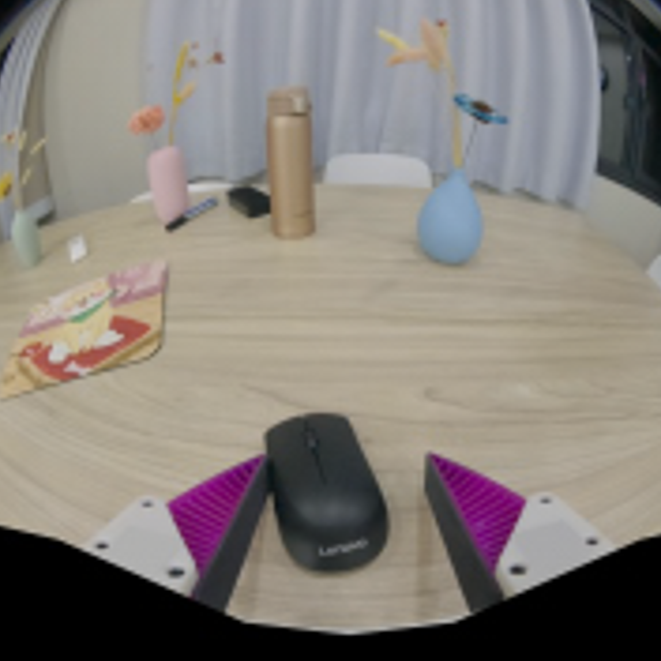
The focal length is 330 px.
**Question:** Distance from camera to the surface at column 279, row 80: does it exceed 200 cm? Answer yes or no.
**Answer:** No

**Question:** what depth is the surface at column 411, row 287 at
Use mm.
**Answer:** Looks like 363 mm.

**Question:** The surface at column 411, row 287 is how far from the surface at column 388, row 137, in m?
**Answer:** Roughly 0.85 m.

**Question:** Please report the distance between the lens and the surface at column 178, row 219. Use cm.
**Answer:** 52 cm from the camera.

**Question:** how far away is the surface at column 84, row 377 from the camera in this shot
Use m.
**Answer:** 0.25 m.

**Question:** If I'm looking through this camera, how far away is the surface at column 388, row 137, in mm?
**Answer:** About 959 mm from the camera.

